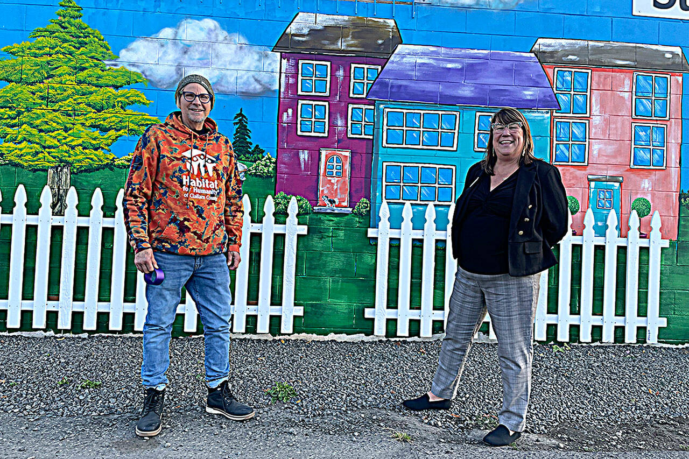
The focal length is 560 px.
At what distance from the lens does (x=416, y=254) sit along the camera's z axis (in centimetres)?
493

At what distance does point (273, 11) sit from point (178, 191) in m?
2.66

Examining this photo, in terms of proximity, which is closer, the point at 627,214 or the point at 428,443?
the point at 428,443

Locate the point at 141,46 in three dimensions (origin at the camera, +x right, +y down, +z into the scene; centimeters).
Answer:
(-176, -160, 484)

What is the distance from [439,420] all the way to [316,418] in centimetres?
73

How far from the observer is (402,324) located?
15.9ft

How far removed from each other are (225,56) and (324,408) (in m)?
3.14

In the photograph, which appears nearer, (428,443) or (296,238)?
(428,443)

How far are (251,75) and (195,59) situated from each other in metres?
0.50

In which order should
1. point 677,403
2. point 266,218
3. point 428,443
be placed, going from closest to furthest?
point 428,443
point 677,403
point 266,218

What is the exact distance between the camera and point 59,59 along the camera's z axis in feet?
15.9

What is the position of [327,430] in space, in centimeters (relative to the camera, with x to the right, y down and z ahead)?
(-10, 114, 314)

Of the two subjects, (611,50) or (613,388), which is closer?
(613,388)

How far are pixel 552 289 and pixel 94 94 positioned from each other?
439 cm

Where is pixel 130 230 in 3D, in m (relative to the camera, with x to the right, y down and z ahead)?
(-1.10, 0.00, 2.87)

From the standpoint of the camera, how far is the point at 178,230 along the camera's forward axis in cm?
294

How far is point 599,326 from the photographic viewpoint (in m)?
4.93

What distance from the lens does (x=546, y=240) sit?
3.09m

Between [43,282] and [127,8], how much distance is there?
2.46 metres

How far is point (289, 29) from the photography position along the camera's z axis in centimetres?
494

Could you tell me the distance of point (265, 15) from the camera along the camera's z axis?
4941mm

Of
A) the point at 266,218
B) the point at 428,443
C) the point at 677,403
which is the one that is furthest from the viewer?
the point at 266,218

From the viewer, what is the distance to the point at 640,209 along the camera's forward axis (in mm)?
5047
